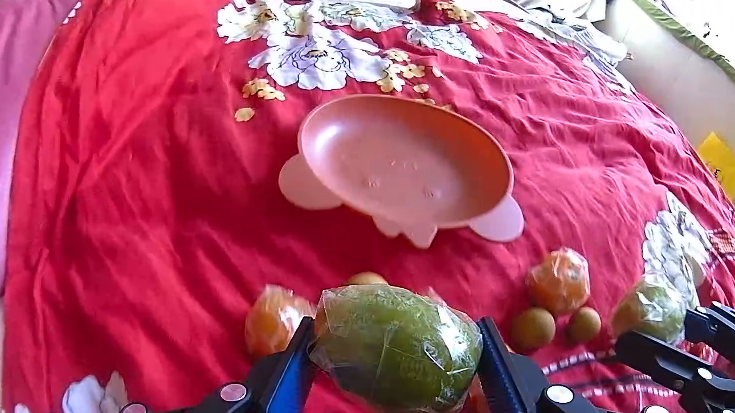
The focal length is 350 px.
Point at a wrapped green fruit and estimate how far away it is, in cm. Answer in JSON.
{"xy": [395, 347], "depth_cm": 9.0}
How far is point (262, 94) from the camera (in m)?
0.267
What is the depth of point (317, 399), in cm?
15.5
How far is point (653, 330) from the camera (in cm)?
13.2
